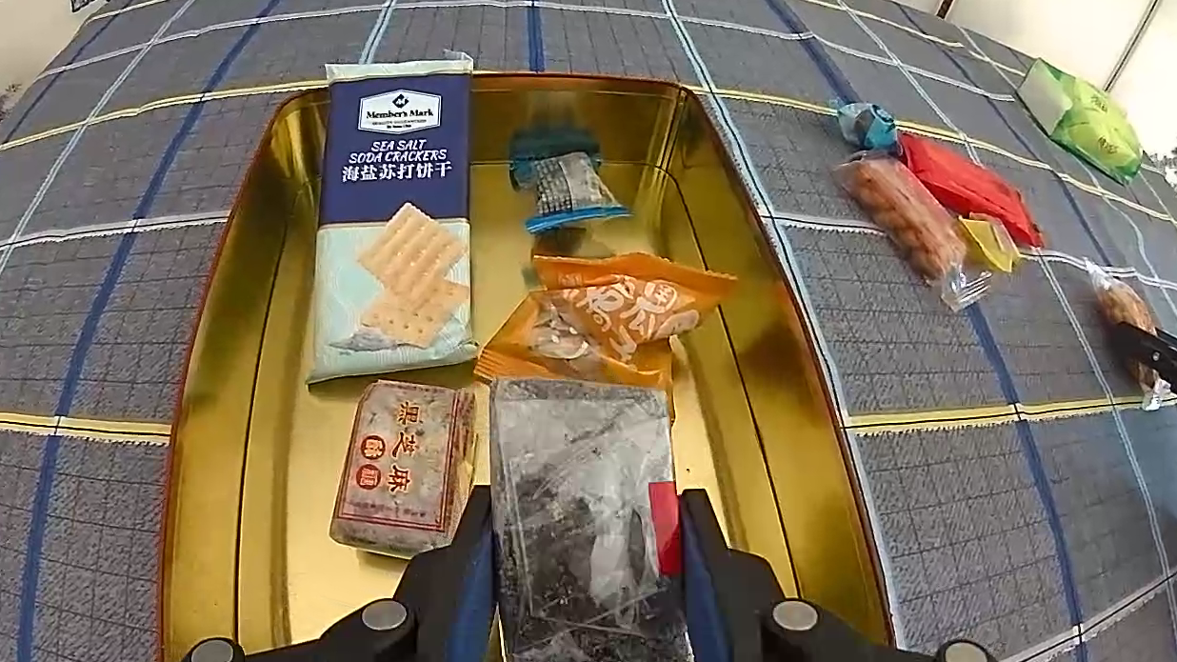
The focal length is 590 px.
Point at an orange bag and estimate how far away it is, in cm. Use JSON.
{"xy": [634, 299], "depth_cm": 18.3}
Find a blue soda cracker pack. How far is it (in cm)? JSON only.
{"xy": [391, 248], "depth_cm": 18.7}
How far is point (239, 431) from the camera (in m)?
0.168
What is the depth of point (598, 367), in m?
0.187
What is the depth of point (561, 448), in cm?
11.0
